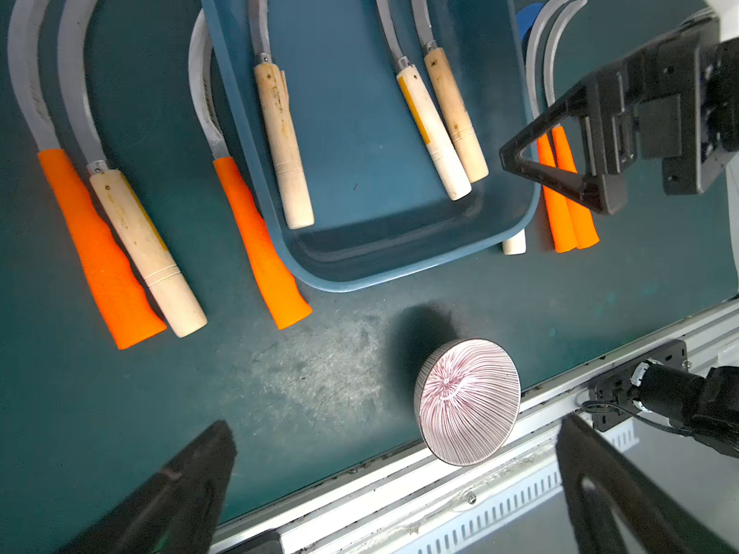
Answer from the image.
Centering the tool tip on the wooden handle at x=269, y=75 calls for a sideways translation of 94 millimeters to the left.
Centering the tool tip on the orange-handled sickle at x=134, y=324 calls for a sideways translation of 186 millimeters to the left.
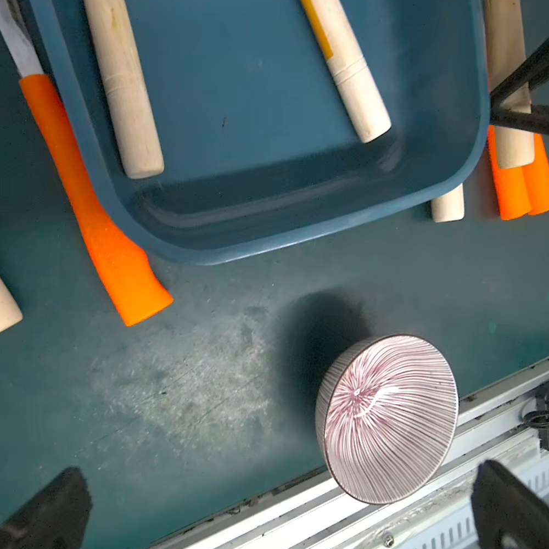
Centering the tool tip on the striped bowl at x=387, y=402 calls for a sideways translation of 98 millimeters to the right.
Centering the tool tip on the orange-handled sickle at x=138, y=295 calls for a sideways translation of 79 millimeters to the left.
